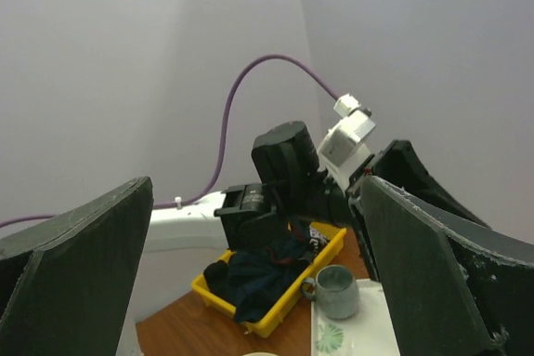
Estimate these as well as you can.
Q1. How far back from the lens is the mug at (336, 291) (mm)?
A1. Roughly 754 millimetres from the viewpoint.

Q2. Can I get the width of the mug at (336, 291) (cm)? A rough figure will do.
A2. Close to 10 centimetres.

